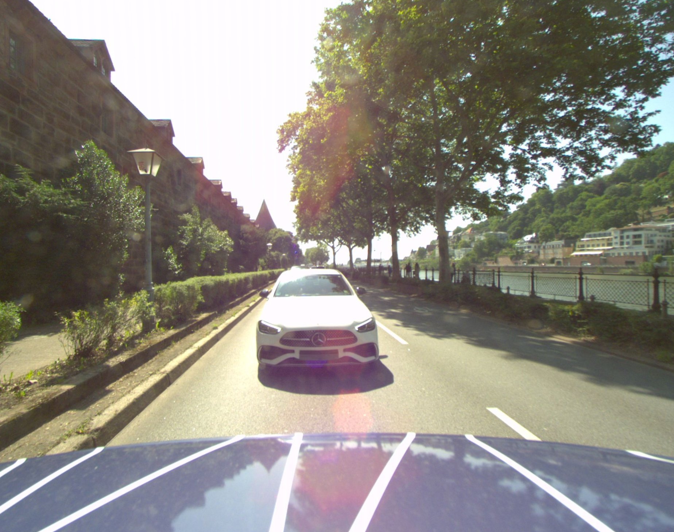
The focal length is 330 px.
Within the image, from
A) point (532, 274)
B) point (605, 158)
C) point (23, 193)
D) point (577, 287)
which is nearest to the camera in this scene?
point (23, 193)

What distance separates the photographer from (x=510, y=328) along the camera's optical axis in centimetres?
938

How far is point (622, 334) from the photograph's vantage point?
6.82m

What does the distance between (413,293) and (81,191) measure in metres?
15.3

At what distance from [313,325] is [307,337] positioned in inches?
10.4

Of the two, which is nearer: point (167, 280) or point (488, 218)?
point (167, 280)

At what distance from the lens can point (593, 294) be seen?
41.1ft

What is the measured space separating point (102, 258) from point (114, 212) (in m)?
1.43

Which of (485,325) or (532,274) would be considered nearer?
(485,325)

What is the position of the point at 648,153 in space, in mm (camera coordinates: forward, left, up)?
(16190, -13338, 4858)

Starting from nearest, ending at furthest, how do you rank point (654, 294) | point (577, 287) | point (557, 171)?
point (654, 294), point (577, 287), point (557, 171)

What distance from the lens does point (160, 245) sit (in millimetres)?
15243

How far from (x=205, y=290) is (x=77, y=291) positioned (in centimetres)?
519

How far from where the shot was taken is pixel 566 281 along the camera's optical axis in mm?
13700

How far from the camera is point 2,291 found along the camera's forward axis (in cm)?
637

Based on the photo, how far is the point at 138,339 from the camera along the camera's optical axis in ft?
18.6

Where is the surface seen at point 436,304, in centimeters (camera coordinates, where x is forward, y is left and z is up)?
(1449, -403, -163)

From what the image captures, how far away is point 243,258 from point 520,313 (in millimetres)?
34627

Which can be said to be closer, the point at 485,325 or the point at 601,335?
the point at 601,335

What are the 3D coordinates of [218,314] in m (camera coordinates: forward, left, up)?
(8.72, 3.29, -1.32)

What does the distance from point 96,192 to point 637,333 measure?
1294cm

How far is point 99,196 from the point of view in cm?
875

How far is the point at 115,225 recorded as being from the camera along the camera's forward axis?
9.51 meters
